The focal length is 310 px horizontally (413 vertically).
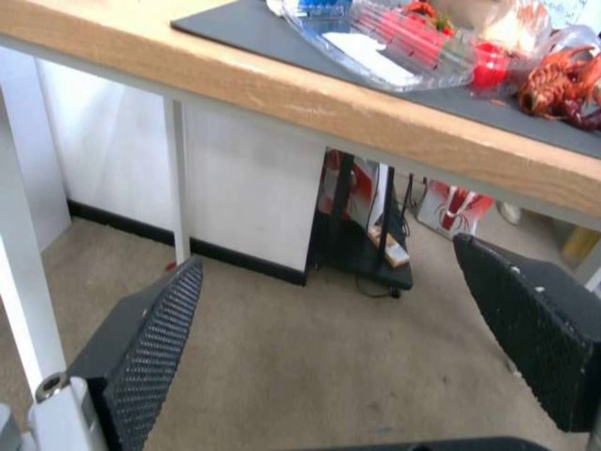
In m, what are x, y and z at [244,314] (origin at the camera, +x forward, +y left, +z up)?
(0.986, 0.187, -0.200)

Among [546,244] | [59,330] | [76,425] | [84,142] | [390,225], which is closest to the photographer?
[76,425]

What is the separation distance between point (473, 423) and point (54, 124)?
4.875 ft

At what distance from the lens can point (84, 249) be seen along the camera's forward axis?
1029 mm

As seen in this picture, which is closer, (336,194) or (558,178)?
(558,178)

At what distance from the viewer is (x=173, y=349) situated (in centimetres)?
10.0

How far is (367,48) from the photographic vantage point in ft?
0.946

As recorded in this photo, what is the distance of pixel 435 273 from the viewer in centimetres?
134.1

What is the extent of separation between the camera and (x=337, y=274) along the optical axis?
1199 millimetres

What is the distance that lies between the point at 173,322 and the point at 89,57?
188 mm

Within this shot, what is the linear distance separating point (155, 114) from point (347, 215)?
30.54 inches

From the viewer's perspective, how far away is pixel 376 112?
196 millimetres

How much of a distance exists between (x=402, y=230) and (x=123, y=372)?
1376 millimetres

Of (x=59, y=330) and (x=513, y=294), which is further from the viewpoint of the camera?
(x=59, y=330)

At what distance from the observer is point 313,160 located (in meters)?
0.918

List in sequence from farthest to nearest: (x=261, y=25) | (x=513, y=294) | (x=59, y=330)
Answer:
(x=59, y=330) > (x=261, y=25) > (x=513, y=294)

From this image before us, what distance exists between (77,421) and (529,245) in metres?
2.124

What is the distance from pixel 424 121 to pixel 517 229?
2.031 metres

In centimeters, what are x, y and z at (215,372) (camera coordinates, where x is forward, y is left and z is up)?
(83.7, 24.1, -29.0)

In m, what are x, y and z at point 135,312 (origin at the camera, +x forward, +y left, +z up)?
(0.088, 0.049, -0.018)

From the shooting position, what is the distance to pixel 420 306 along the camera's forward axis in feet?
3.881

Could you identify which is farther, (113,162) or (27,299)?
(113,162)

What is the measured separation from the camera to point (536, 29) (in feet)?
1.221
